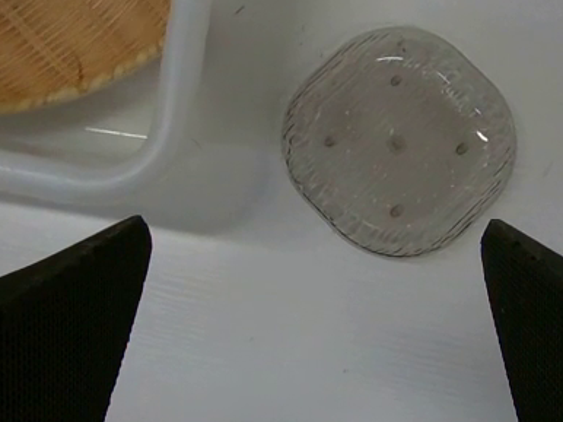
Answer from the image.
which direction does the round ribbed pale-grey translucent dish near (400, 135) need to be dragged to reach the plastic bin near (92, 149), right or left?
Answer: Left
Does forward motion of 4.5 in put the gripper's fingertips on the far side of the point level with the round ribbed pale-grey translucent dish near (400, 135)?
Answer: Nope
